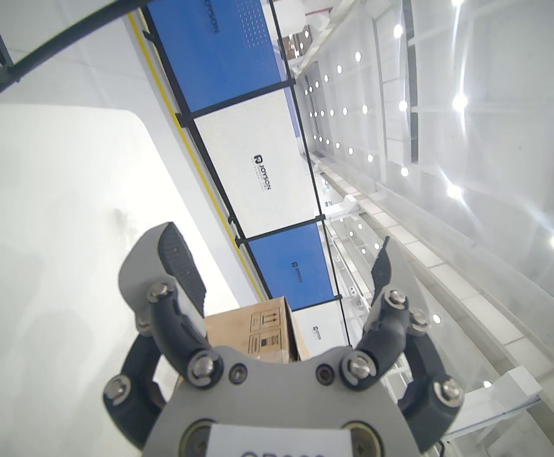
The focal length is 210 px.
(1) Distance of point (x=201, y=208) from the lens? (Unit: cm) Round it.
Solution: 193
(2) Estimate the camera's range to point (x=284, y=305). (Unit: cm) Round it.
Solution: 34
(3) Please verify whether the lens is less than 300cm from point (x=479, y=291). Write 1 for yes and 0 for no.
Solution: 0
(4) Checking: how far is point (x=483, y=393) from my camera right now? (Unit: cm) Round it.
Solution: 395
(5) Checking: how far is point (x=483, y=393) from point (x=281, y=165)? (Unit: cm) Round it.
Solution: 637
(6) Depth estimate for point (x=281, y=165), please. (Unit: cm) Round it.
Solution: 227
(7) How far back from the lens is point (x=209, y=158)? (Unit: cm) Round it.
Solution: 218
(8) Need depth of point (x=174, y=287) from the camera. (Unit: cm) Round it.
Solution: 8
